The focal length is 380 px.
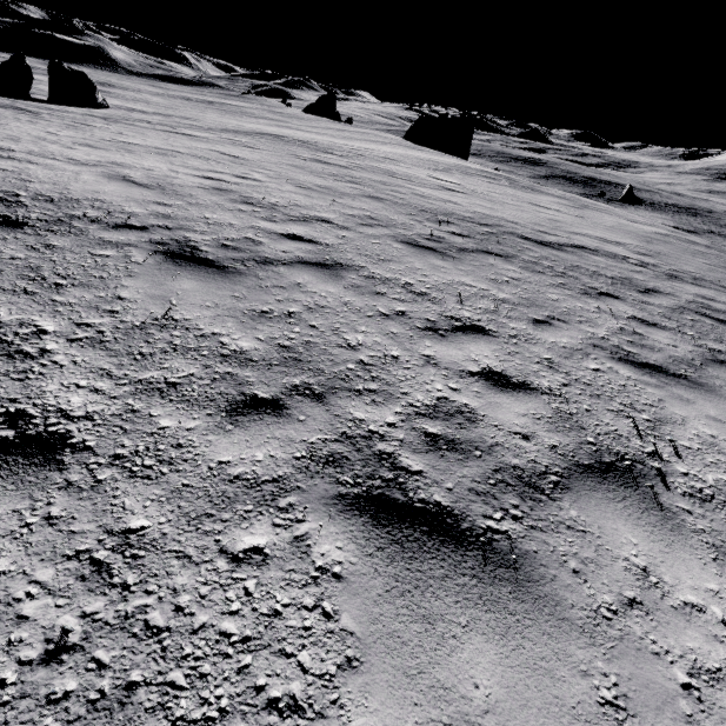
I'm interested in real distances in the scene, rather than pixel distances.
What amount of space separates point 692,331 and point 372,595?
23.4 feet

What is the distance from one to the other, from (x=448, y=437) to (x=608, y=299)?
564 cm

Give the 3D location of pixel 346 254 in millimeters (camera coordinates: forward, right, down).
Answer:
(5894, -254, -1696)

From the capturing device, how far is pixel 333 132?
159ft

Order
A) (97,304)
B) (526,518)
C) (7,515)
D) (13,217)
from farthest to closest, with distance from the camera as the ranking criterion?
(13,217) → (97,304) → (526,518) → (7,515)

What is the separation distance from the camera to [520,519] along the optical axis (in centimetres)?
235

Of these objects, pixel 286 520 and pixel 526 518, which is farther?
pixel 526 518

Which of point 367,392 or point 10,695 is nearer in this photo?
point 10,695

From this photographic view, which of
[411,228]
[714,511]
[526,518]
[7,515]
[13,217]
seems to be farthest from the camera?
[411,228]

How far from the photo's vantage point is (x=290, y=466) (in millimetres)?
2366

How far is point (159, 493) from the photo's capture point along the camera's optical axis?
2056 mm

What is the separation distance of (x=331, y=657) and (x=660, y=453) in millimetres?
3136

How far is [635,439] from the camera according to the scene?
3276 mm

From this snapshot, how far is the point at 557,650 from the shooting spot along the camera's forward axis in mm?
1762

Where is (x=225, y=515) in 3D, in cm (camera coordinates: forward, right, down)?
(202, -73, 82)

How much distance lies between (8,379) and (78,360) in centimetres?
40

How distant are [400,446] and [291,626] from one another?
131 cm

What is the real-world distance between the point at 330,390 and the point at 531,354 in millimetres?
2507

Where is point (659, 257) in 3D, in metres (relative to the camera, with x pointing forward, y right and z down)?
(11.67, 9.26, -3.31)

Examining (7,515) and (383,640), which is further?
(7,515)

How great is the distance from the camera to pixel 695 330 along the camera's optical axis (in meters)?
6.27

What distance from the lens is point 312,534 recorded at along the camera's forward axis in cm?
202

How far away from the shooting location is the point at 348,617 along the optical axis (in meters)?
1.72
